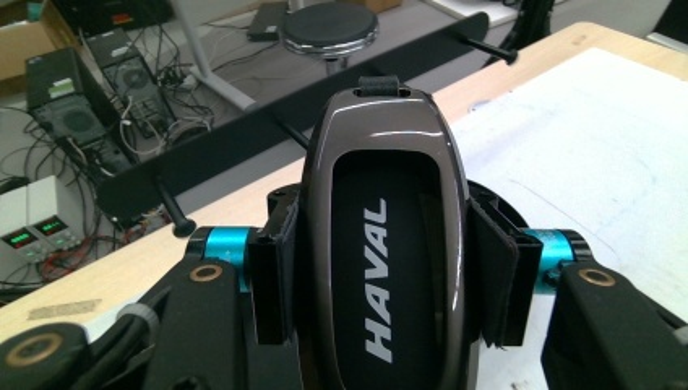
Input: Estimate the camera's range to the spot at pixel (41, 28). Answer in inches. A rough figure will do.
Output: I'd say 66 inches.
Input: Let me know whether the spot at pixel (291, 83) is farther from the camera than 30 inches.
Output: yes
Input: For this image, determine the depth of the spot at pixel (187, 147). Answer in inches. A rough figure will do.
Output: 6 inches, roughly.
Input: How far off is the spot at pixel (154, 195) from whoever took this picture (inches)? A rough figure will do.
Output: The camera is 7 inches from the spot at pixel (154, 195).
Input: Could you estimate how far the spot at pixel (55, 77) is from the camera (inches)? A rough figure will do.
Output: It's roughly 47 inches from the lens.
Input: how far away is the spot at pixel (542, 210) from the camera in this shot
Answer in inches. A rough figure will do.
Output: Its depth is about 14 inches.
